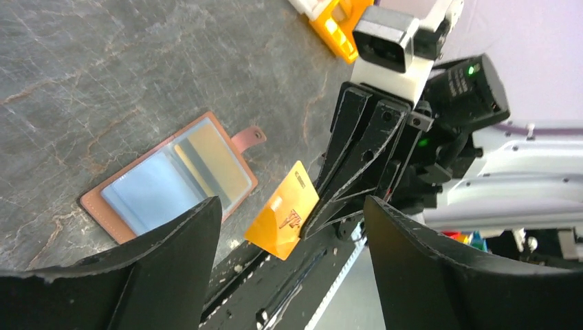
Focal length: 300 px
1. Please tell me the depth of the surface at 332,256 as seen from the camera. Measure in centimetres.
It's 46.0 cm away.
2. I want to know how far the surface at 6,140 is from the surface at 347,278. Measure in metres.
About 0.445 m.
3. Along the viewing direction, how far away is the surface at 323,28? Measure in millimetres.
It's roughly 528 mm from the lens.
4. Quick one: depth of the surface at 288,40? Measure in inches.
Roughly 19.1 in.
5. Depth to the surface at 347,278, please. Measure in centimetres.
About 48.3 cm.
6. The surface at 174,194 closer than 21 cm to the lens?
no
